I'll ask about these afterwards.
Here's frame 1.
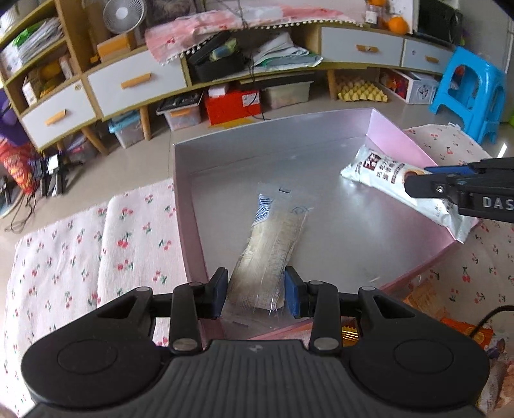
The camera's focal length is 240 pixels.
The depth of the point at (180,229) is 16.0 centimetres.
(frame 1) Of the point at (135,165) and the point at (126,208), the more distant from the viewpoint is the point at (135,165).
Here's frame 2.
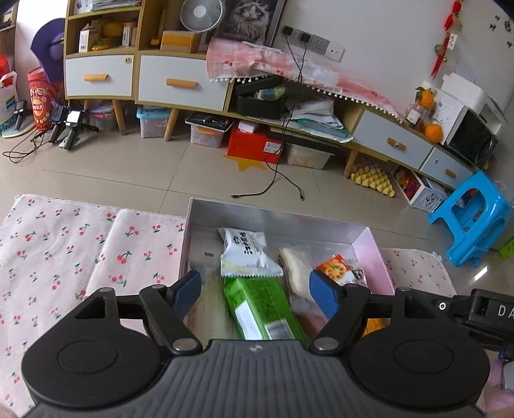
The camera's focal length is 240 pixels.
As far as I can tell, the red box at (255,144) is 97.4 centimetres from the camera.
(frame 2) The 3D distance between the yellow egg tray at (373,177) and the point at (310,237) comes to 104.1 centimetres.
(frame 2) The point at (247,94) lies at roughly 82.3 centimetres from the camera.
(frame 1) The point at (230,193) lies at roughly 23.9 centimetres from the camera.
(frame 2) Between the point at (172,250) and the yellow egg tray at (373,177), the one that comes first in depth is the point at (172,250).
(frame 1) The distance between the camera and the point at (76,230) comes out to 23.3 centimetres.
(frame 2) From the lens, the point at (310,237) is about 32.6 centimetres away.
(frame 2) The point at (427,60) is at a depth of 81.6 centimetres.
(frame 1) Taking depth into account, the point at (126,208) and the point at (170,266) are 10.1 centimetres apart.
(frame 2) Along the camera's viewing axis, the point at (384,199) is 111.8 centimetres out.
